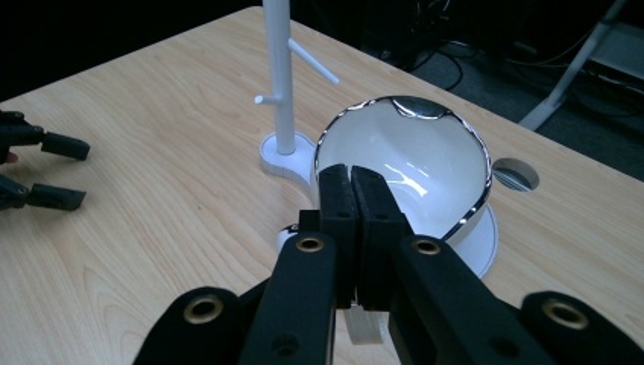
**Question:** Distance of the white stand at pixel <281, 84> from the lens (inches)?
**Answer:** Somewhere near 11.6 inches.

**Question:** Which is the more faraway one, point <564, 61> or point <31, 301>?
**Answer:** Point <564, 61> is more distant.

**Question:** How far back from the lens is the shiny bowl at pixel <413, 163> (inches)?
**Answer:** 11.9 inches, roughly.

